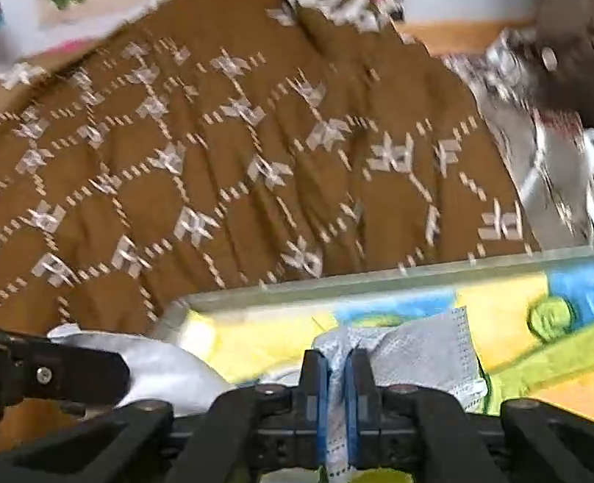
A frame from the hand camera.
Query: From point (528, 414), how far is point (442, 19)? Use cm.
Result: Roughly 91.7cm.
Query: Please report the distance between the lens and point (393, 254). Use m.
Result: About 0.376m from the camera.
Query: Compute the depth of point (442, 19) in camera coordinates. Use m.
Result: I'd say 0.871m.
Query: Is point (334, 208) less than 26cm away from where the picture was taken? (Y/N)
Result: N.
